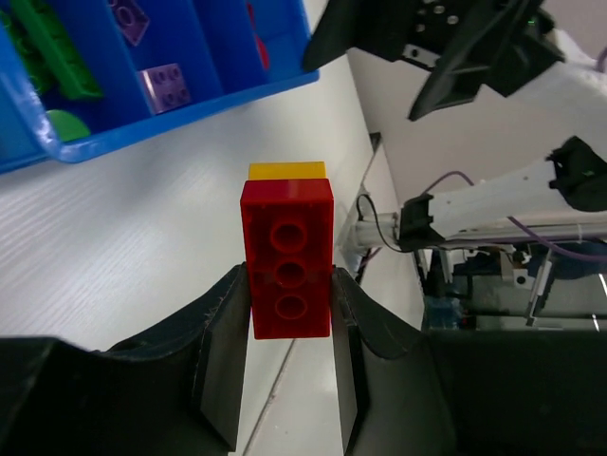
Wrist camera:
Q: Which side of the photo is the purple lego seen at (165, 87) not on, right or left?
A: Right
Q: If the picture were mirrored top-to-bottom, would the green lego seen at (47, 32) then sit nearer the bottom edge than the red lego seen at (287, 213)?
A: Yes
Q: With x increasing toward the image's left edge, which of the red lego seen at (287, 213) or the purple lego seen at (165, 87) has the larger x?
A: The purple lego
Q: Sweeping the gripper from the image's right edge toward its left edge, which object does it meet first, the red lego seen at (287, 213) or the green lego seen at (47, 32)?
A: The red lego
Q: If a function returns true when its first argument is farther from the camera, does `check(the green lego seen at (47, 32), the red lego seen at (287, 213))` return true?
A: Yes
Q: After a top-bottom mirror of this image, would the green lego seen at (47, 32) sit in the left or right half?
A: Left
